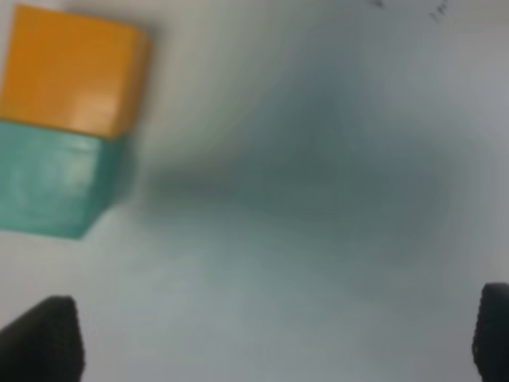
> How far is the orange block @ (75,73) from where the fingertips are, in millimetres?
110
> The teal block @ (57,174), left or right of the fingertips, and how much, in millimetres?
75 to the left
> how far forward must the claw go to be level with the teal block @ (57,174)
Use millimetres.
66
